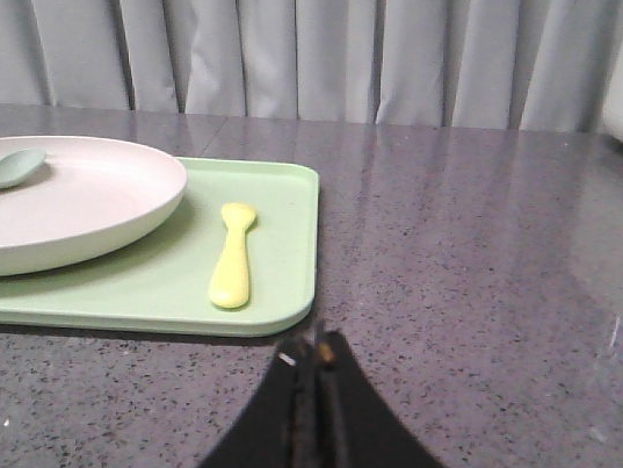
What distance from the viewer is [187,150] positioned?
1.922ft

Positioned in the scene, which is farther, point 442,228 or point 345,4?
point 345,4

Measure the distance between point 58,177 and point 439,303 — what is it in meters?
0.342

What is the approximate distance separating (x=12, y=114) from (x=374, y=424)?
2.421 ft

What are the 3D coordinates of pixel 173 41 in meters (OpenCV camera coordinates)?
(-0.176, -0.245, 0.724)

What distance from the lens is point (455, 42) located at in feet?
2.289

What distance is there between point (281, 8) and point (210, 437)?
572 millimetres

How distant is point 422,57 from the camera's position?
2.280 feet

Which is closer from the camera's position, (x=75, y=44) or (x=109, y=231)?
(x=109, y=231)

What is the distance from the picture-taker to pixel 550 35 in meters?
0.680

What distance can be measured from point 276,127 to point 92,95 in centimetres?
25.2

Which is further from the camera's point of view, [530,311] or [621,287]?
[621,287]

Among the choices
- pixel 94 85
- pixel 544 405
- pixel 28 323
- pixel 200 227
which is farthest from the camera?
pixel 94 85

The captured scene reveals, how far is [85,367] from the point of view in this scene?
25.9cm

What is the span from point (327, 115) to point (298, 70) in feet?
0.222

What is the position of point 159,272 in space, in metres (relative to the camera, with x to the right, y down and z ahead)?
(-0.092, 0.023, 0.343)

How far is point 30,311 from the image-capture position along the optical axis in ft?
0.912

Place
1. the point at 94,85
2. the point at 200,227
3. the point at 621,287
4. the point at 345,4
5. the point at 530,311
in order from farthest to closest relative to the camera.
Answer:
the point at 94,85 → the point at 345,4 → the point at 200,227 → the point at 621,287 → the point at 530,311

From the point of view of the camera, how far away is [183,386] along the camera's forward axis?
0.824ft

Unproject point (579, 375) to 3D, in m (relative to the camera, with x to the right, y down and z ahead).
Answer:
(0.125, 0.066, 0.273)

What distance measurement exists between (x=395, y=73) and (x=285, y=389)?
0.660 metres

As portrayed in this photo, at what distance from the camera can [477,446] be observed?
22.8 cm

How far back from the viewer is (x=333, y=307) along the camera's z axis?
0.318 metres
